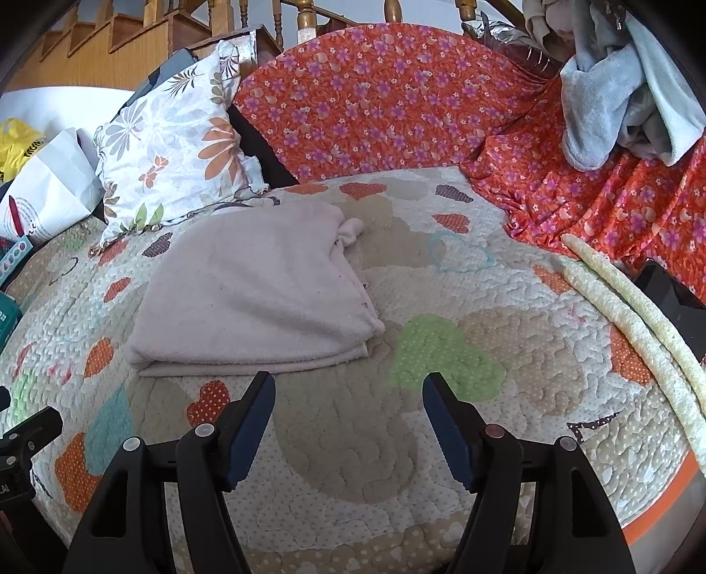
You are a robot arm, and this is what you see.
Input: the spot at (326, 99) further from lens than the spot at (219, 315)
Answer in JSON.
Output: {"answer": true}
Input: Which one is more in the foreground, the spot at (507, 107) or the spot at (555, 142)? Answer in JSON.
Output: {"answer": "spot at (555, 142)"}
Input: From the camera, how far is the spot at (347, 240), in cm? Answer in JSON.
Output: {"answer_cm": 29.9}
